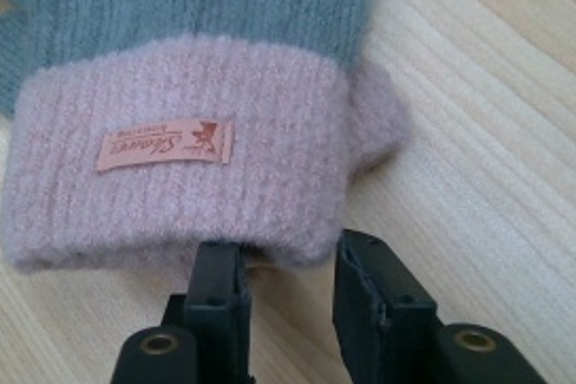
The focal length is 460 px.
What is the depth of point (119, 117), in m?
0.12
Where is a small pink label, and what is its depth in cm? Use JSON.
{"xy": [185, 138], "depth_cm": 11.1}
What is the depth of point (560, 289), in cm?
12.3
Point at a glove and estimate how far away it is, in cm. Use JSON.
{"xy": [85, 219], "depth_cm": 11.0}
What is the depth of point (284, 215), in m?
0.10
